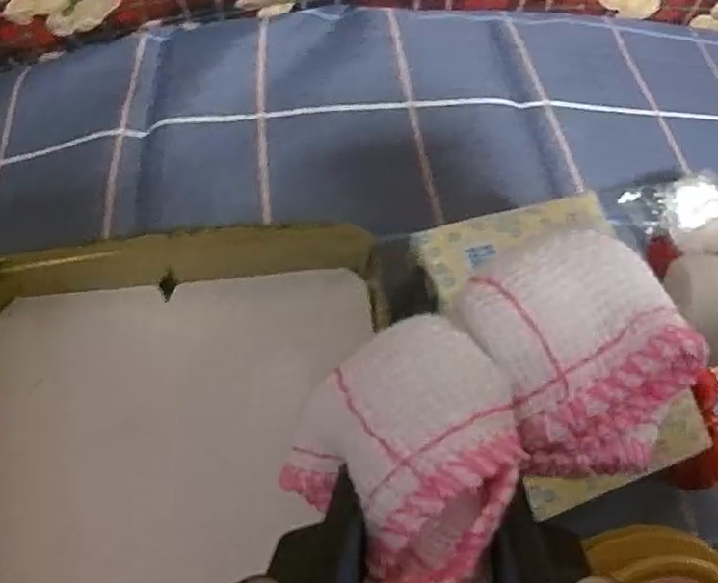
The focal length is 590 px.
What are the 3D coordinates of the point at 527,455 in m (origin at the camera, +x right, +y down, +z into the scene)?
(0.031, 0.031, 0.104)

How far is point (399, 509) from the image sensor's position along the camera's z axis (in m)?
0.092

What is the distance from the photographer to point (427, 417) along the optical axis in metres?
0.098

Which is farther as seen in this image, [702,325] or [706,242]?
[706,242]

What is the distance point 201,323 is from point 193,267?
26 millimetres

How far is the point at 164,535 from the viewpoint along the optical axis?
0.224m

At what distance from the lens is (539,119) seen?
13.72 inches

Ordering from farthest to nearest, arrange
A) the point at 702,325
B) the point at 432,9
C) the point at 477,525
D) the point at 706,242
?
the point at 432,9 > the point at 706,242 > the point at 702,325 > the point at 477,525

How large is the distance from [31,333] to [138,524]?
10.8 centimetres

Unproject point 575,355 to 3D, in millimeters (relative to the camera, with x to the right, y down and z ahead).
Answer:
(40, 12, 103)

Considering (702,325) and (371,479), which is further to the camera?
(702,325)

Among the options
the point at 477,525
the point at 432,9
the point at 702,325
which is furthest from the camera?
the point at 432,9

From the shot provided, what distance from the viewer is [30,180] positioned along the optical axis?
12.29 inches

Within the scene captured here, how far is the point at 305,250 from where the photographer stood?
26.1cm

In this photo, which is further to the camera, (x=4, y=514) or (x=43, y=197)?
(x=43, y=197)

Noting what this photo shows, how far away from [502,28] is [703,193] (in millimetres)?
187

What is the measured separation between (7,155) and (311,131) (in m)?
0.197

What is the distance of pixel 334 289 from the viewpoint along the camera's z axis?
0.904ft

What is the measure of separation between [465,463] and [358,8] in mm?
372

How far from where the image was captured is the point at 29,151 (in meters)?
0.321

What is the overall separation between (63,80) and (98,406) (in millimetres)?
235

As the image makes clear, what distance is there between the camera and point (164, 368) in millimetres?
256

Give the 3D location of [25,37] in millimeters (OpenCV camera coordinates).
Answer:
(-232, -175, 330)
